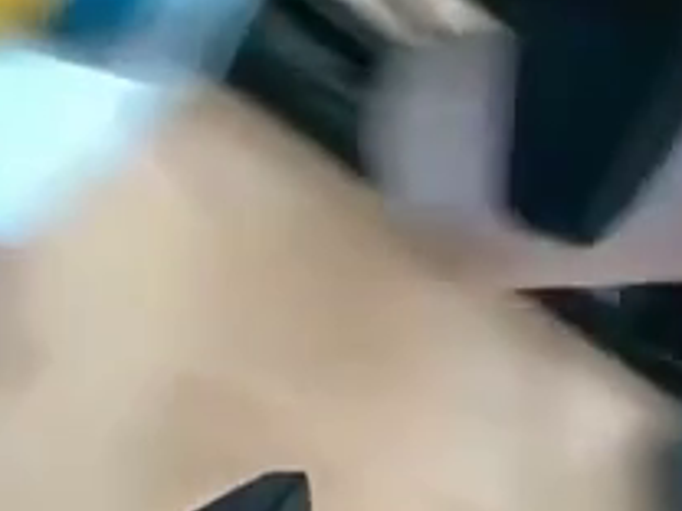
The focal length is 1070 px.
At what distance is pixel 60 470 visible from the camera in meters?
0.27

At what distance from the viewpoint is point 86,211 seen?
32.6cm

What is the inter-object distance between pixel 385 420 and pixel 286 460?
0.05m

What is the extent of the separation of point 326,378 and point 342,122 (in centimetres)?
10.7

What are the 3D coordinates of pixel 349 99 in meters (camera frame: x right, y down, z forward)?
(0.005, -0.058, 0.407)

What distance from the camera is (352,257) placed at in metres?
0.39

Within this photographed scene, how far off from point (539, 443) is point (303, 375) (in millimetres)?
110

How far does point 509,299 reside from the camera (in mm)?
440

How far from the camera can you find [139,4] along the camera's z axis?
0.34 metres

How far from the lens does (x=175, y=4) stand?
326 millimetres

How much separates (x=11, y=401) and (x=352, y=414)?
110 millimetres

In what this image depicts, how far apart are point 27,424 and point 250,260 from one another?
4.03 inches

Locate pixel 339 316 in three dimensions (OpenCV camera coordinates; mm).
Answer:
(1, 21, 369)

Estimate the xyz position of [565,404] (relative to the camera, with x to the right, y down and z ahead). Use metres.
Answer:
(0.092, 0.061, 0.424)

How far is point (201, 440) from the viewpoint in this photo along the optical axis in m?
0.30

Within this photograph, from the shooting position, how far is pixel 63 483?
272 millimetres

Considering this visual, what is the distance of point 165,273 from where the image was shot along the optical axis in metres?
0.33
